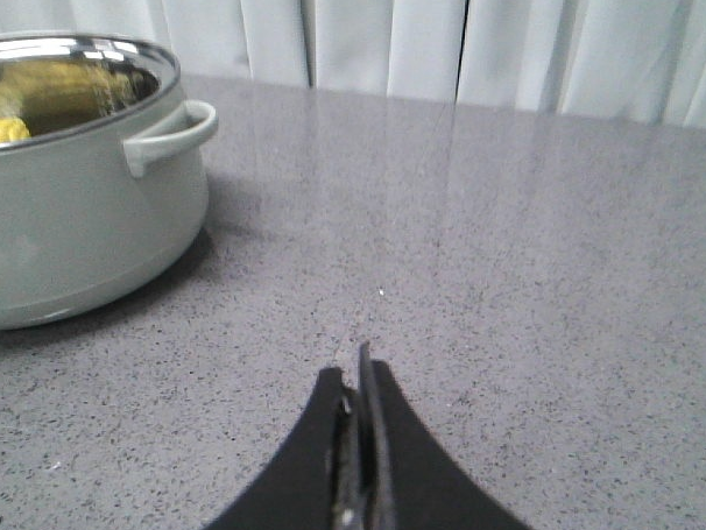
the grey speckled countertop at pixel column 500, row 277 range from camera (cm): 44
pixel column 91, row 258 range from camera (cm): 36
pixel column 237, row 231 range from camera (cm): 49
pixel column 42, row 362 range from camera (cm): 36
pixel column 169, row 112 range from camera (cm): 37
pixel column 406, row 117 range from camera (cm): 69
